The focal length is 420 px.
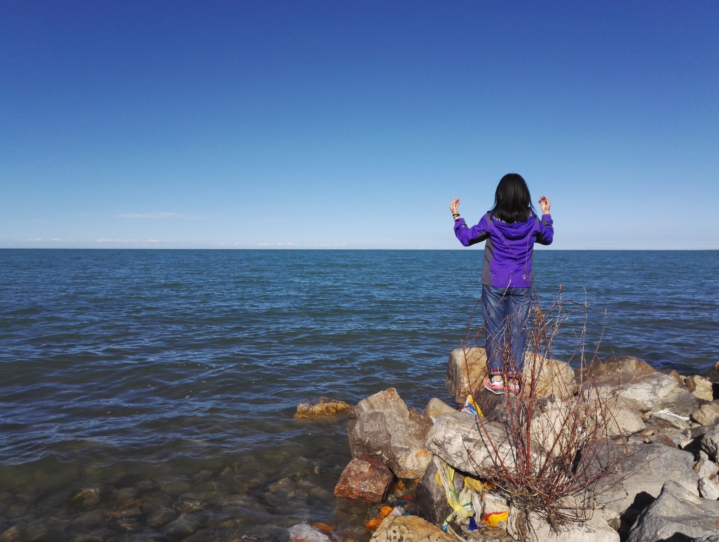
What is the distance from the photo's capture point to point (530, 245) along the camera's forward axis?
5145 millimetres

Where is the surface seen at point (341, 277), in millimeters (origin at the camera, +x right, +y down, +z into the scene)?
(-1777, 626, 40781)

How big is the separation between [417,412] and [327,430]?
166 centimetres

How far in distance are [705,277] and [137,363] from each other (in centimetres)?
4981

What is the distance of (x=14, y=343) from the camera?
12703 millimetres

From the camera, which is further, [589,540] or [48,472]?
[48,472]

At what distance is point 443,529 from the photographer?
4191 mm

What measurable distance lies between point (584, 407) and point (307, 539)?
10.5 ft

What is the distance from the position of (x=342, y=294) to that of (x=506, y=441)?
22097 millimetres

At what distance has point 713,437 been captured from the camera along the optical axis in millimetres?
4883

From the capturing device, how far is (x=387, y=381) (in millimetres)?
9766

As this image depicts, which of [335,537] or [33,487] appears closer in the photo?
[335,537]

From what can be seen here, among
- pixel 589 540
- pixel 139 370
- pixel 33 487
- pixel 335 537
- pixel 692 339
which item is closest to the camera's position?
pixel 589 540

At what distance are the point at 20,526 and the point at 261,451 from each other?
2.93 metres

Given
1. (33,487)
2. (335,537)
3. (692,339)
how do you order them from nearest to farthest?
1. (335,537)
2. (33,487)
3. (692,339)

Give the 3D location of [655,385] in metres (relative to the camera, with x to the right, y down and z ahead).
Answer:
(5.19, 2.01, 7.43)

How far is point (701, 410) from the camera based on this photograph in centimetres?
684

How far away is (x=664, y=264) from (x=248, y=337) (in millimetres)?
76401

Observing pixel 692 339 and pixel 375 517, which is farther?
pixel 692 339

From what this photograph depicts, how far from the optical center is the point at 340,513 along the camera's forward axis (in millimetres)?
4973

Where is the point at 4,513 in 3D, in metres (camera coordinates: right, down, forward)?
(-4.21, 2.88, 5.01)

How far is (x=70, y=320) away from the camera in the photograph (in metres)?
16.0

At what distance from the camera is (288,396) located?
8.91 metres
